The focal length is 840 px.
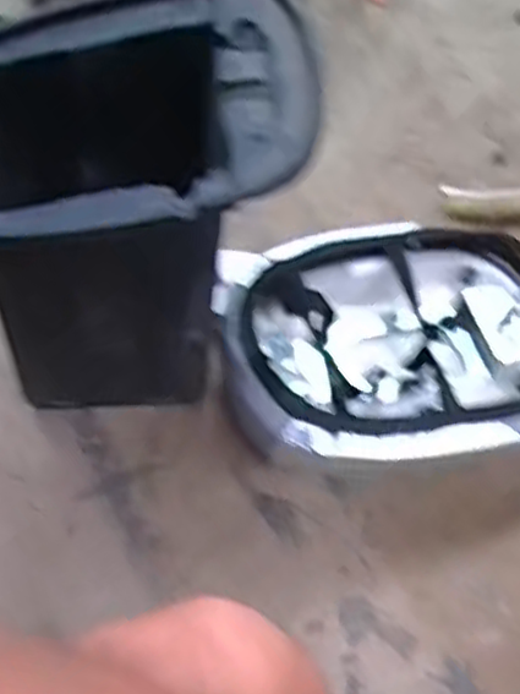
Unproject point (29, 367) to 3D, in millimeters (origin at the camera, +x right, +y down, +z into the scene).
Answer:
(-219, 21, 799)

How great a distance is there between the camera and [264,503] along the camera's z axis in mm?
826

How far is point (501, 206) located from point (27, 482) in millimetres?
658

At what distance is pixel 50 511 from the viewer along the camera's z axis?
0.795 metres

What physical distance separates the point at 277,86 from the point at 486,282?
0.359m

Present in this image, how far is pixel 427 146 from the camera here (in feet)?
3.667

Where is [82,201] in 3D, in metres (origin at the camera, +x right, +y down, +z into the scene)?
(-0.128, -0.102, 0.624)

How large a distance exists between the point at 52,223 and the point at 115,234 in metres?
0.047

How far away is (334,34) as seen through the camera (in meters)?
1.215

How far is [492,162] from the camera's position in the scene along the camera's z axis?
1123mm

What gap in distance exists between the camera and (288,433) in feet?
2.446

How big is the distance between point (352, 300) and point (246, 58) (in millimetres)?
284

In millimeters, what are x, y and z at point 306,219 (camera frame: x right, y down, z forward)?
(55, -147, 1034)

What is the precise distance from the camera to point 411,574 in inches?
31.68

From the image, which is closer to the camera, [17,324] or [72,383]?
[17,324]

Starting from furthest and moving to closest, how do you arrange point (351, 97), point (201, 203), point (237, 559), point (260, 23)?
point (351, 97)
point (237, 559)
point (260, 23)
point (201, 203)

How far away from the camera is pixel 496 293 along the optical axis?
88.8 centimetres

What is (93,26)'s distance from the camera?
72.7 cm

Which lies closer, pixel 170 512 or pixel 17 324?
pixel 17 324

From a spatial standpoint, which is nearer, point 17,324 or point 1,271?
point 1,271

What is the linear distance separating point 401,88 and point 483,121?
12.0 cm

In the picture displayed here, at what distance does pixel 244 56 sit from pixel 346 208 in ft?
1.298

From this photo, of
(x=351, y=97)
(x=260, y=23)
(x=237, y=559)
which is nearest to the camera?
(x=260, y=23)
